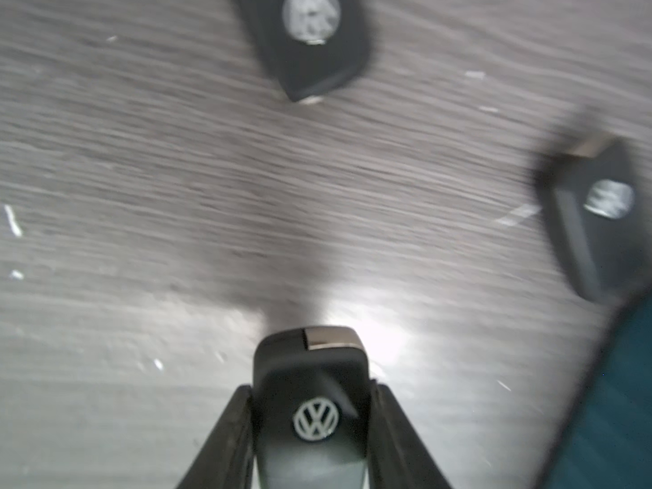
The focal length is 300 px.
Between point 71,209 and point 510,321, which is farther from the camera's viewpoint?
point 510,321

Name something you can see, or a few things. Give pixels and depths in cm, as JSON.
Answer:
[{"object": "black plastic car key", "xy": [309, 371], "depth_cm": 7.6}]

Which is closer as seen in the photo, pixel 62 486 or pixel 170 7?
pixel 170 7

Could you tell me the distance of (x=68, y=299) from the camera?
3.96 inches

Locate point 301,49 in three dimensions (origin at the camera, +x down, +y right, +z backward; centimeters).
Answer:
(-5.1, -0.7, -8.1)

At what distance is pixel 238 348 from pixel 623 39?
18.4 centimetres

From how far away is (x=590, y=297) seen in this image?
0.452 ft

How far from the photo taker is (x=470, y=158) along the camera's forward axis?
4.66 inches

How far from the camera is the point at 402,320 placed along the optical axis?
13.5 cm

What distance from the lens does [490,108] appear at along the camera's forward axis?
0.114 m

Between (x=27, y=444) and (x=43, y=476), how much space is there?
17 millimetres

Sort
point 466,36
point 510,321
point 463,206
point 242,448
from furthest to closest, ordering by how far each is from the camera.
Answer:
point 510,321
point 463,206
point 466,36
point 242,448

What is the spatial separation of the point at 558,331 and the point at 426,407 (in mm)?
74

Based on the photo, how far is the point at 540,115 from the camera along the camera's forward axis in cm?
12.0

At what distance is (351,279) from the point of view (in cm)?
12.3

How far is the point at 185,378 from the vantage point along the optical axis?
0.121 meters

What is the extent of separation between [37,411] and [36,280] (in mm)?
53

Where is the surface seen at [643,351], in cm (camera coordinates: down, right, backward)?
(4.6, 14.6, -15.1)
